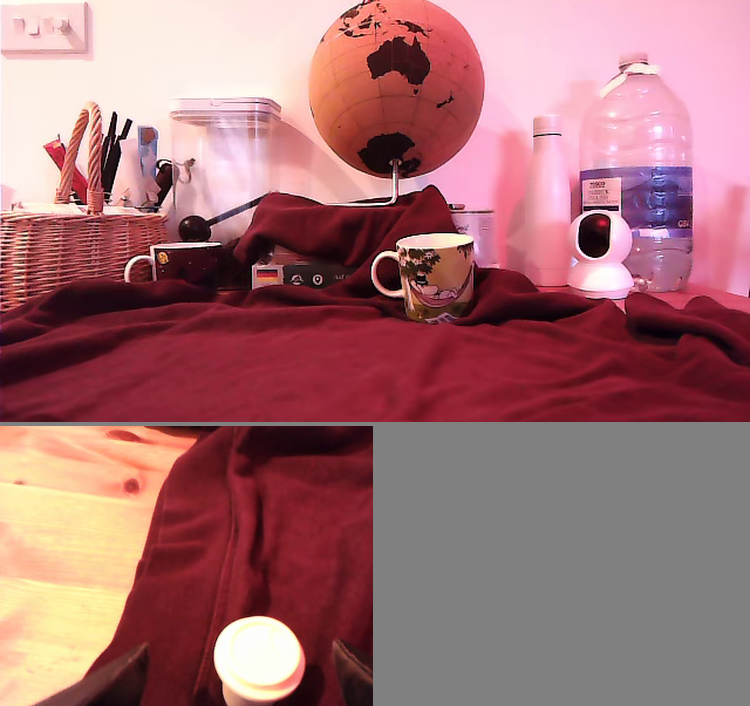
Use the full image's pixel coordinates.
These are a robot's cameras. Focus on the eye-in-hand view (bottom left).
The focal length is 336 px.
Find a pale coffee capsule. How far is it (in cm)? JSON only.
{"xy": [258, 664], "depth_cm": 13.2}
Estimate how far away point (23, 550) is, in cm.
22.5
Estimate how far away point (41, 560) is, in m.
0.221
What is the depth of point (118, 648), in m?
0.177
